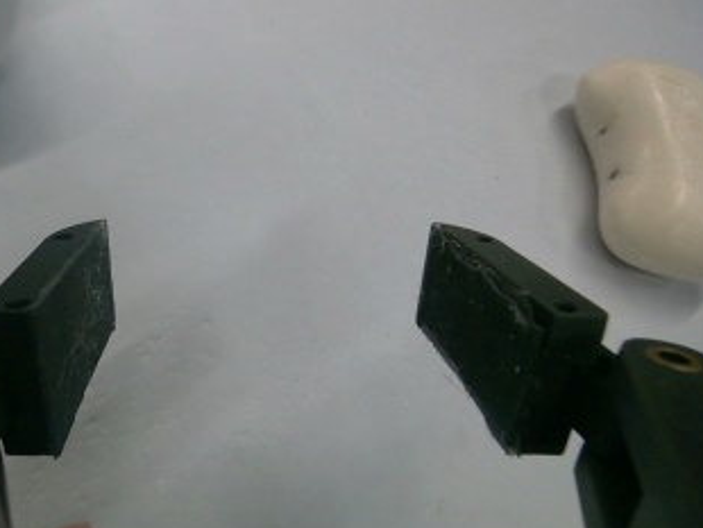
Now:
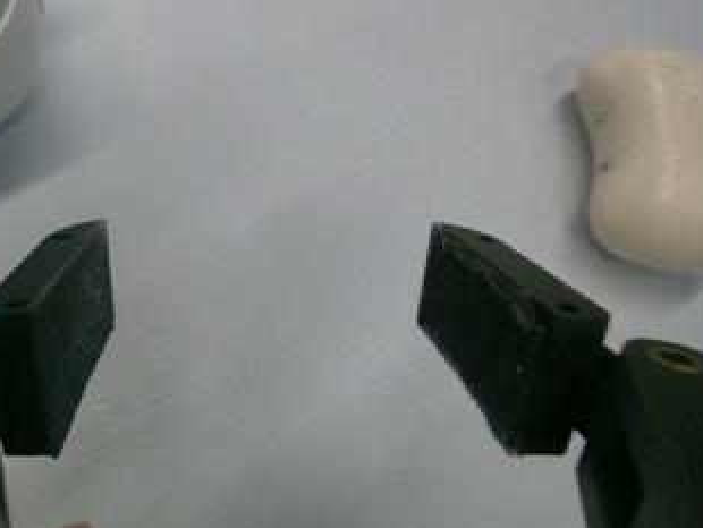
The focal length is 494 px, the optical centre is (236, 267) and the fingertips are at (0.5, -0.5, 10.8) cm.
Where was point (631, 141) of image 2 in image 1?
[639, 149]
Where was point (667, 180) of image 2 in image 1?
[684, 185]
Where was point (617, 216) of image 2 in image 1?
[633, 222]
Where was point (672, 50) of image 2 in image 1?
[667, 67]
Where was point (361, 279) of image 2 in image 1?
[374, 283]
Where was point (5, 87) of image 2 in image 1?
out of view
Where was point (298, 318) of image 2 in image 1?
[308, 323]
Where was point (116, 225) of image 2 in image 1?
[115, 223]
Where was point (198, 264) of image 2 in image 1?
[202, 262]
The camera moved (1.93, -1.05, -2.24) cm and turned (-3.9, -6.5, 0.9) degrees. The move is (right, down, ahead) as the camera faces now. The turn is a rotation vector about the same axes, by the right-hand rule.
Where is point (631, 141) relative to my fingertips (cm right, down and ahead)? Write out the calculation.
Match in image 1: (639, 149)
Lens distortion: small
Without the rotation = (639, 149) rotated by (3.9, 6.5, -0.9) degrees = (750, 90)
Parallax in x = 750 − 631 = 119 px
Pixels from centre = 750 − 236 = 514 px
Depth = (focal length × move right − pixels from centre × move ahead) / parallax = (494 × 1.93 − 514 × (-2.24)) / 119 = (953.42 − (-1151.36)) / 119 = 2104.78 / 119 = 17.7 cm
Right of the camera ≈ 14.3 cm
Down from the camera ≈ -4.6 cm
Offset = (right, down, depth) − fingertips = (14.3, -4.6, 17.7) − (0.5, -0.5, 10.8) = (13.8, -4.1, 6.9) cm
If I closed now, would that point be between the fingertips? no
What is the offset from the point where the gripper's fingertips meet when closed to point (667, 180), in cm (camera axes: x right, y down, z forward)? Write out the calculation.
Match in image 1: (684, 185)
Lens distortion: small
Without the rotation = (684, 185) rotated by (3.9, 6.5, -0.9) degrees = (805, 129)
Parallax in x = 805 − 667 = 138 px
Pixels from centre = 805 − 236 = 569 px
Depth = (focal length × move right − pixels from centre × move ahead) / parallax = (494 × 1.93 − 569 × (-2.24)) / 138 = (953.42 − (-1274.56)) / 138 = 2227.98 / 138 = 16.1 cm
Right of the camera ≈ 14.2 cm
Down from the camera ≈ -2.9 cm
Offset = (right, down, depth) − fingertips = (14.2, -2.9, 16.1) − (0.5, -0.5, 10.8) = (13.7, -2.4, 5.3) cm
If I closed now, would that point be between the fingertips? no
